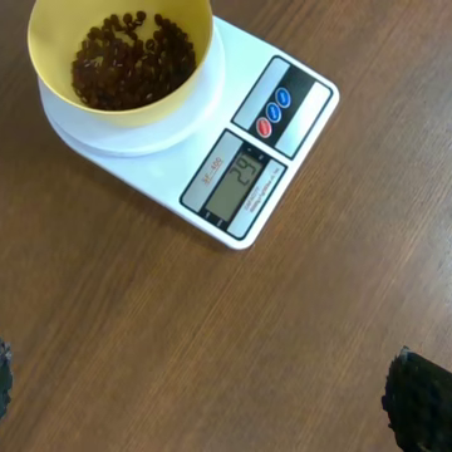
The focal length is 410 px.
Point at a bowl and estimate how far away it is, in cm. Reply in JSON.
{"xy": [63, 19], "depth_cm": 28.3}
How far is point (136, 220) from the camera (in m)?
0.32
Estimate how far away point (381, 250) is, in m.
0.31
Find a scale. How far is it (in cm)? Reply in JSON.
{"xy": [211, 161], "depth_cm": 30.4}
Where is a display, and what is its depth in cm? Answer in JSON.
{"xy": [242, 175], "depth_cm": 30.4}
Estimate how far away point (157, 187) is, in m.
0.30
